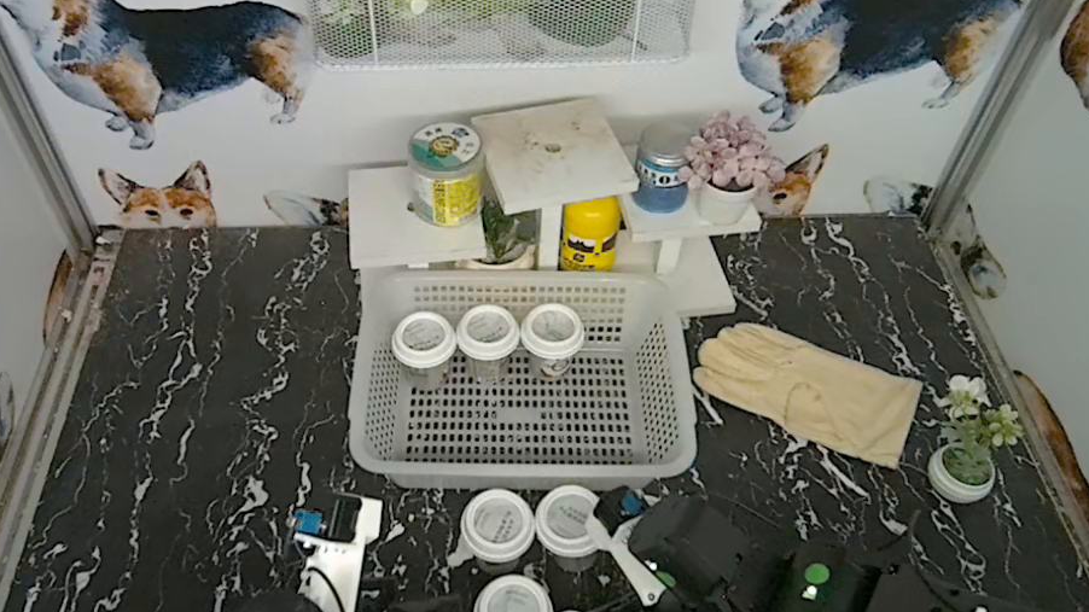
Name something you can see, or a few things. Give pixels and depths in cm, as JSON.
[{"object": "blue white small jar", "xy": [661, 186], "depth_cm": 99.8}, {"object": "pink flower pot", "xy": [726, 161], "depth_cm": 94.3}, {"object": "small green plant under shelf", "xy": [508, 235], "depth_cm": 111.9}, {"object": "white stepped display shelf", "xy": [537, 161], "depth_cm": 98.7}]
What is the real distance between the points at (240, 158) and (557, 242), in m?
0.422
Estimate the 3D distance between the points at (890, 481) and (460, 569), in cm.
48.0
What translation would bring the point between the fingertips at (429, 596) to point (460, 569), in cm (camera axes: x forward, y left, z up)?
23.4, -2.0, -4.8
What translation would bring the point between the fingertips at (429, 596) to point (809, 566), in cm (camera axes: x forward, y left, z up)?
-9.9, -25.7, 5.2
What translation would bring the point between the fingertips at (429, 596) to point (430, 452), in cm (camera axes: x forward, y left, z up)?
31.4, 1.6, 6.0
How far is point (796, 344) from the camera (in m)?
1.101
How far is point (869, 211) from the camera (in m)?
1.274
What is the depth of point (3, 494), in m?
1.042
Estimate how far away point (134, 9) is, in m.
1.025
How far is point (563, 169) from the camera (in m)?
0.979
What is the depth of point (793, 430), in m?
1.026
